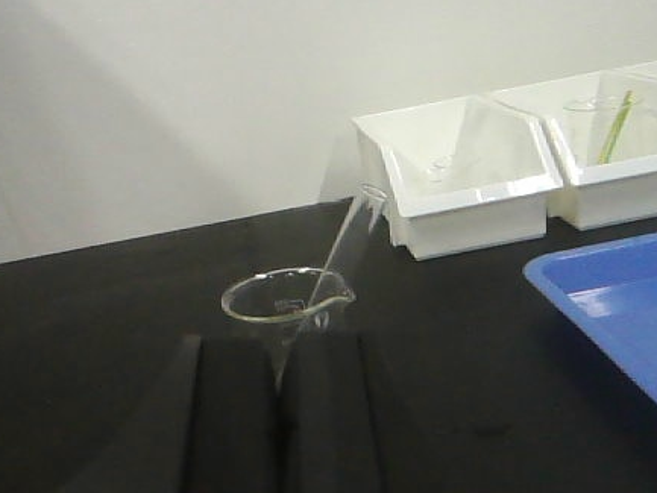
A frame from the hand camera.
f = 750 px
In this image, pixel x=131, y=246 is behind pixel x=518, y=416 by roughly 44.2 cm.
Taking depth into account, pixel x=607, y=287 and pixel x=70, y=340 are 46.7 cm apart.
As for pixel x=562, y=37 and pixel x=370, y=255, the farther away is pixel x=562, y=37.
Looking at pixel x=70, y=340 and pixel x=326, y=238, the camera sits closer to pixel x=70, y=340.
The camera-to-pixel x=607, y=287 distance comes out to 61.3 cm.
